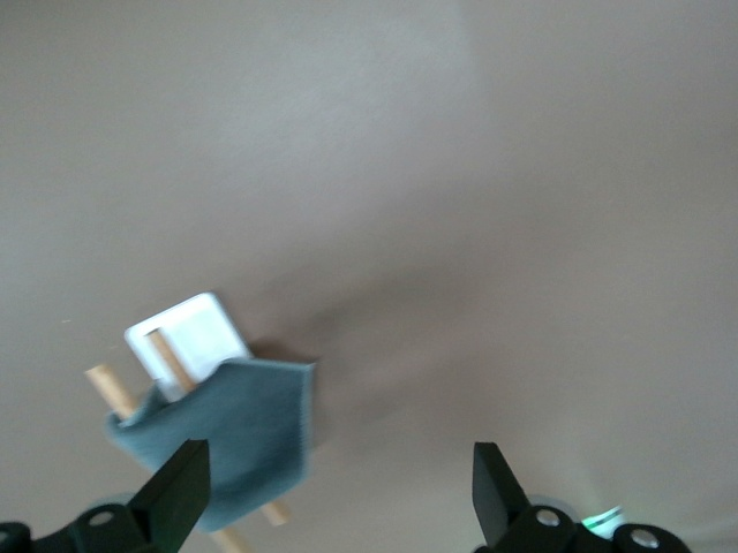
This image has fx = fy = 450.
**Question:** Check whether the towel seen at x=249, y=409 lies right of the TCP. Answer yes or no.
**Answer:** No.

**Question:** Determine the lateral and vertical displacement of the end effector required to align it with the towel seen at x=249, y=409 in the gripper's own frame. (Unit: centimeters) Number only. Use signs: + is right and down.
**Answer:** [-11.0, 8.7]

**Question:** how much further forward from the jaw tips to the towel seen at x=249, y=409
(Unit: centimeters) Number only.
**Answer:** 26.5

